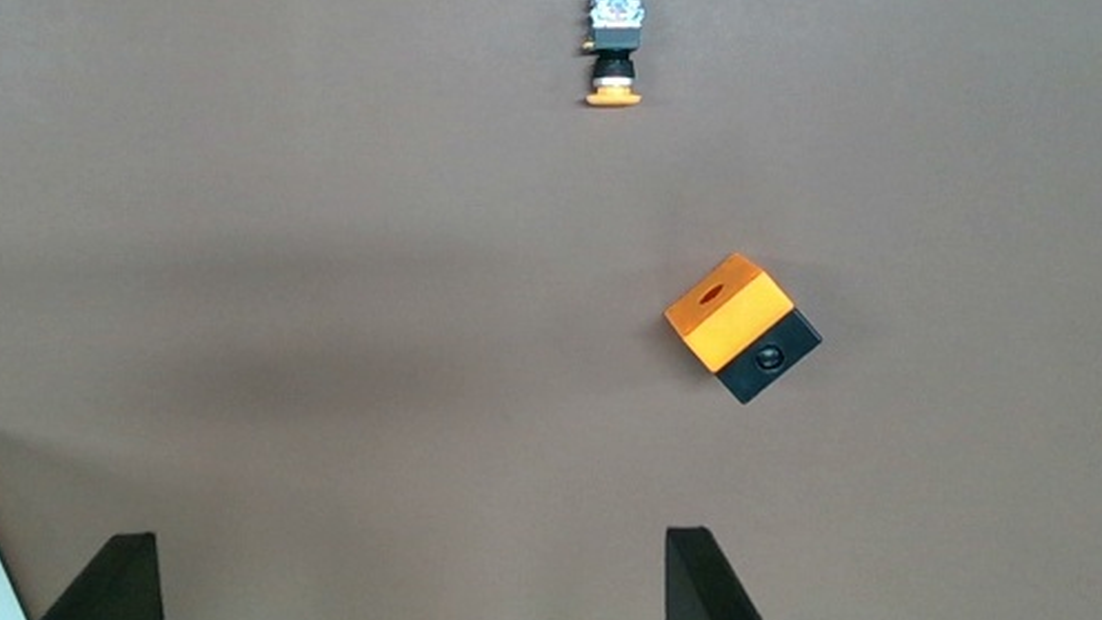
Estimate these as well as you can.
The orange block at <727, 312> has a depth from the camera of 57.9 centimeters.
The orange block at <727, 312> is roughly 7.1 centimeters across.
